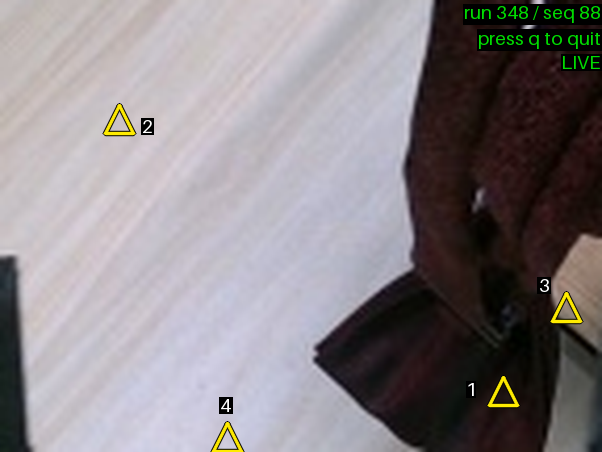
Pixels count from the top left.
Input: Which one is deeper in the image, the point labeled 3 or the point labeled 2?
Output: the point labeled 2
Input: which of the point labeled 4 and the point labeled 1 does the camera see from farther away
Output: the point labeled 4
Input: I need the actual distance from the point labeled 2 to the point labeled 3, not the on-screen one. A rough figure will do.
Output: ~162 millimeters
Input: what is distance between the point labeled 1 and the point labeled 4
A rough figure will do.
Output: ~99 millimeters
